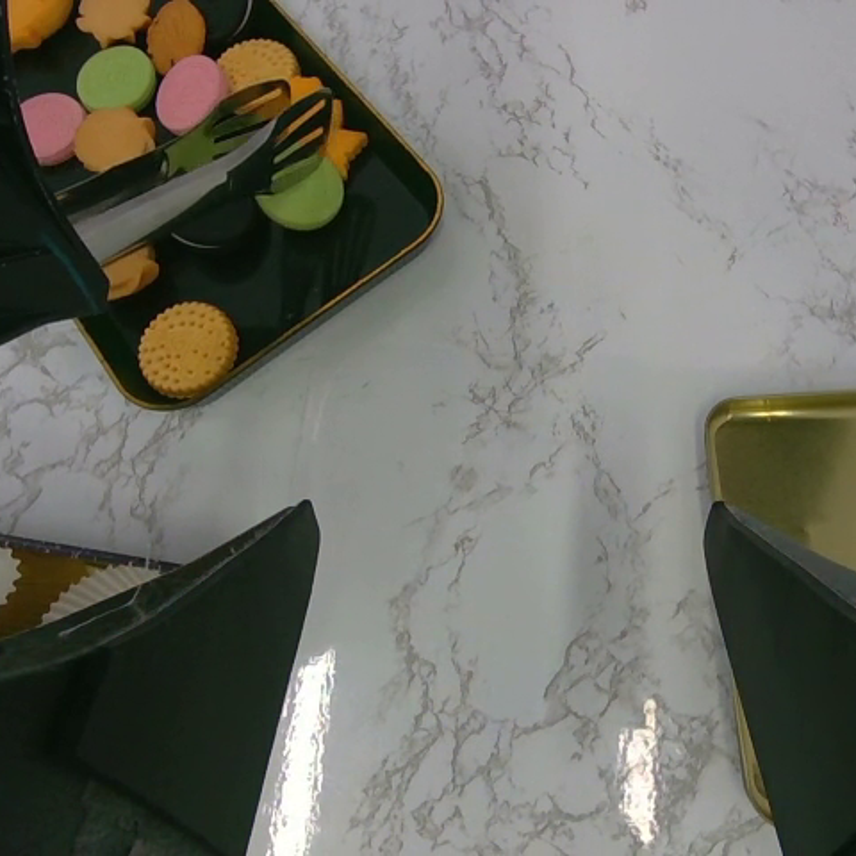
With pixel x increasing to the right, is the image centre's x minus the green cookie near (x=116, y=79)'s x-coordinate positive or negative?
Positive.
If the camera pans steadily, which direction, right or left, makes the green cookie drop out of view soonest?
Right.
